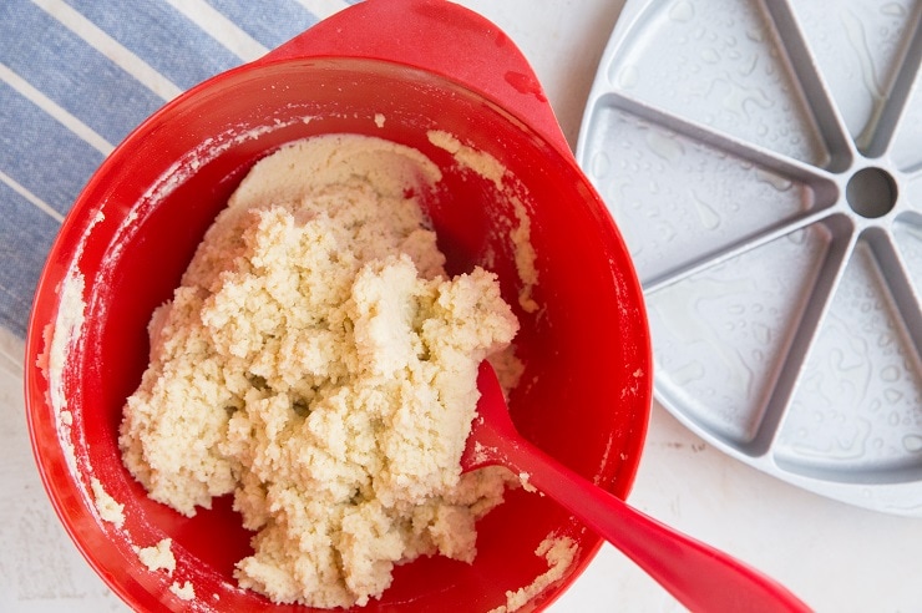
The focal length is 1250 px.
The estimated depth of the crumbly dough at x=322, y=374 from the camera is 0.43 m.
The distance from the camera to the spot at x=313, y=282 is 0.44 m.
Measured from the camera, the closer of the spot at x=208, y=128 and the spot at x=771, y=222 is the spot at x=208, y=128.
